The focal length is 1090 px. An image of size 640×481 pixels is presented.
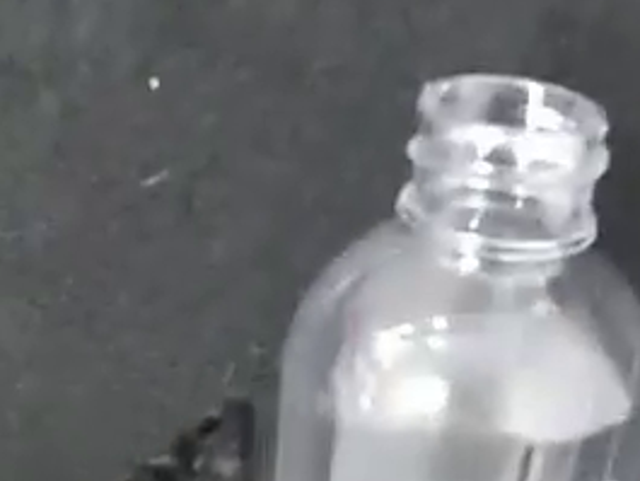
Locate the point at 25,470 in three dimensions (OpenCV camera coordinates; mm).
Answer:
(-43, 34, 162)

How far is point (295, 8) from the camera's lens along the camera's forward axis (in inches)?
5.06

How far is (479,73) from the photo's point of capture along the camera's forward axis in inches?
5.07

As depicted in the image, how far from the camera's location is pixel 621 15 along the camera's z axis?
0.406ft

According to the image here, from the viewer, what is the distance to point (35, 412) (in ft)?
0.517

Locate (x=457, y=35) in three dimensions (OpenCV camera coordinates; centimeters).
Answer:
(1.6, -2.4, 12.7)

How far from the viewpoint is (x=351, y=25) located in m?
0.128

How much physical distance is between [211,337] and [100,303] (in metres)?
0.015

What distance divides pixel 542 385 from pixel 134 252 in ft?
0.189

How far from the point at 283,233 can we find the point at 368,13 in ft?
0.099

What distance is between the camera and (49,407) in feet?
0.514

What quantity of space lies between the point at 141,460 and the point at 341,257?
4.6 cm

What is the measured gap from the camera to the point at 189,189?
0.140 m

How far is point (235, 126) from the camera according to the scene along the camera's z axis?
13.5 centimetres

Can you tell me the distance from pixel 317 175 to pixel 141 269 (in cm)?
2.8

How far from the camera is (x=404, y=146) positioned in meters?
0.134

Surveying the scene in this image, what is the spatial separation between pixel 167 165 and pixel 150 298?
1.9 centimetres

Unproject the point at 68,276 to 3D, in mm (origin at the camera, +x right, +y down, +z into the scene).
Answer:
(-33, 5, 147)
